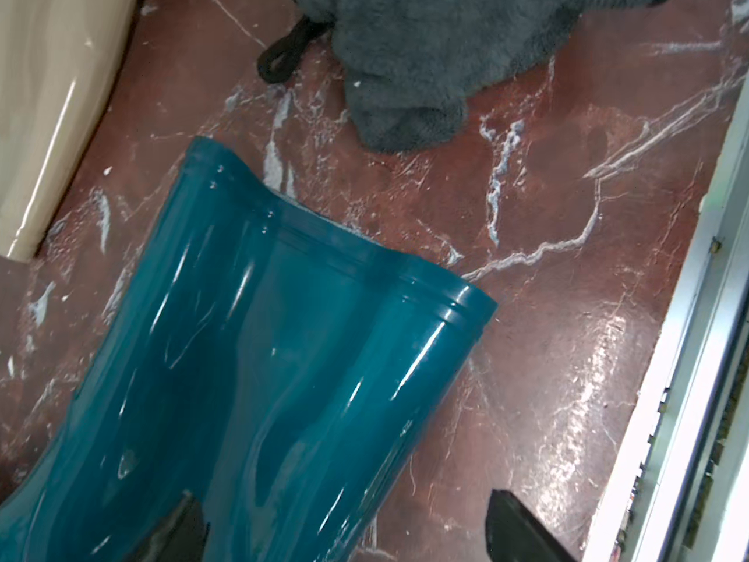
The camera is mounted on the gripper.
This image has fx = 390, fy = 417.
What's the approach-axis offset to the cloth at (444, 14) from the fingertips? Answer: Roughly 10.3 centimeters.
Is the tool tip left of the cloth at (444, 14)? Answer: Yes.
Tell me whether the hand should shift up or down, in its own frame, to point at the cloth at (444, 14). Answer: Up.
